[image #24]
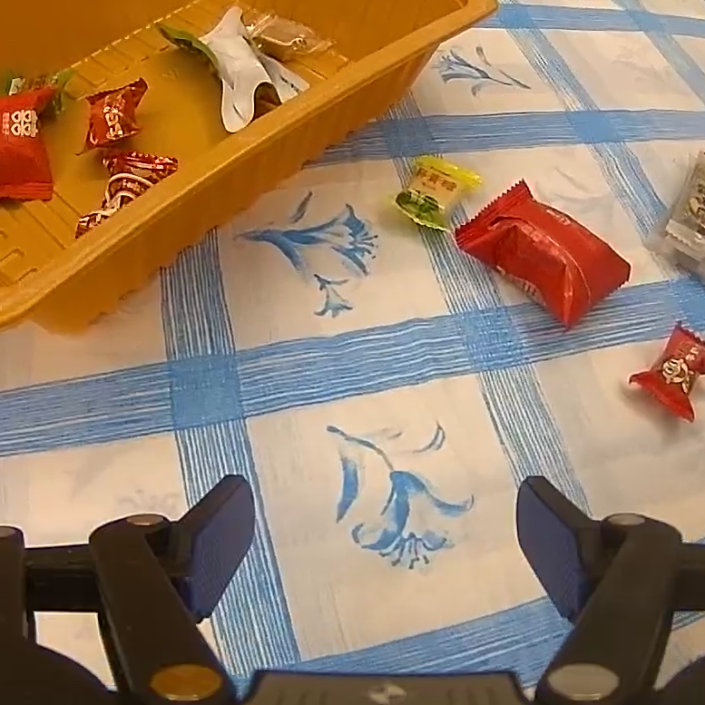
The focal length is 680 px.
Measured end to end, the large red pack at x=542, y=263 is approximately 6 centimetres.
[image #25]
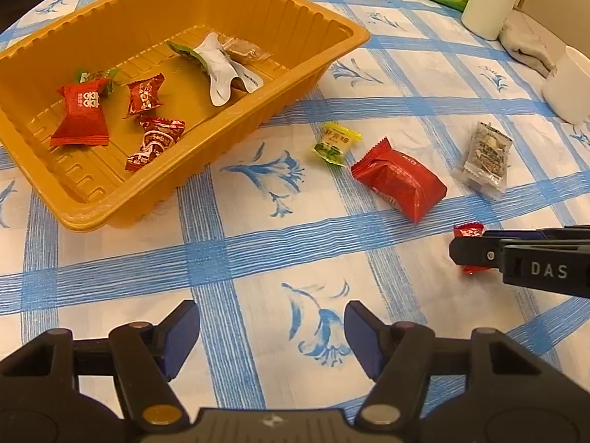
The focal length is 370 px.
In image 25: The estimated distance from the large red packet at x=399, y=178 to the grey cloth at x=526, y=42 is 44 centimetres.
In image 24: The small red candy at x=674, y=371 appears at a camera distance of 25 centimetres.
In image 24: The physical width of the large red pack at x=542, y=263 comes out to 3 centimetres.
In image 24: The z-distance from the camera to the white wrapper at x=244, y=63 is 31 centimetres.
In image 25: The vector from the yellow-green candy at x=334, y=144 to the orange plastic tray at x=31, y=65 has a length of 26 centimetres.
